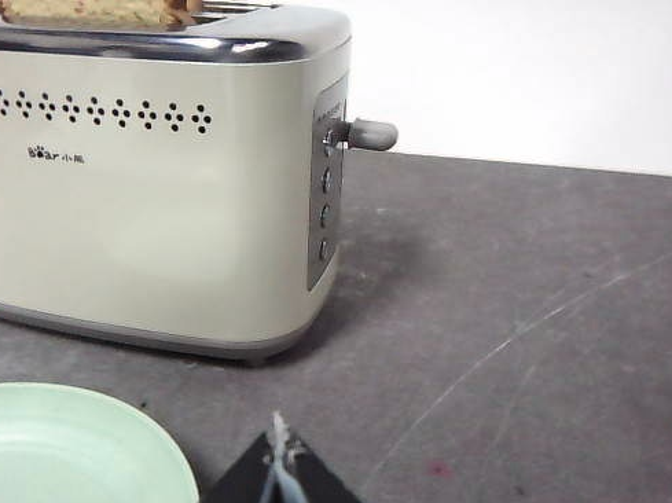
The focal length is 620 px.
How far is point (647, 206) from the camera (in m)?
0.591
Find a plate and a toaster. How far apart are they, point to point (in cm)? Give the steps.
Plate: pixel (10, 473), depth: about 28.9 cm
Toaster: pixel (132, 186), depth: about 31.1 cm
Offset in the image plane: about 14.8 cm
Depth offset = 31.1 - 28.9 = 2.2 cm
Straight-line distance = sqrt(offset in the image plane^2 + depth offset^2) = sqrt(14.8^2 + 2.2^2) = 15.0 cm
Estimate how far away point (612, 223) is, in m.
0.555
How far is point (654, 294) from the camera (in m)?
0.445
